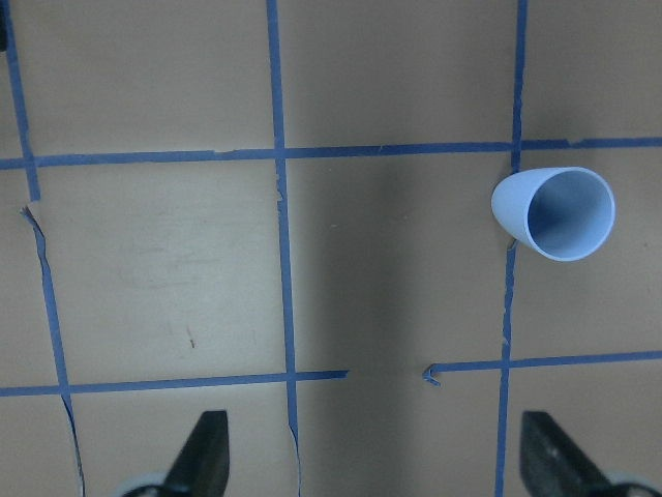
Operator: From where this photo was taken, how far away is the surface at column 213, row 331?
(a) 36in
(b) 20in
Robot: (b) 20in
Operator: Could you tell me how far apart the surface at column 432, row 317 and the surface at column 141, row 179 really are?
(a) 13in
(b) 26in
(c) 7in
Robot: (a) 13in
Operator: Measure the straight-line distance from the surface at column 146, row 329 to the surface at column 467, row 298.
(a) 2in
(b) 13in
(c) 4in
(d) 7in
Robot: (b) 13in
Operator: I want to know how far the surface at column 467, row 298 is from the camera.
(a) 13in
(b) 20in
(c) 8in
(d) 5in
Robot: (b) 20in
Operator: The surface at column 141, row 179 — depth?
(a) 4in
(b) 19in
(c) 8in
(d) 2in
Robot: (b) 19in
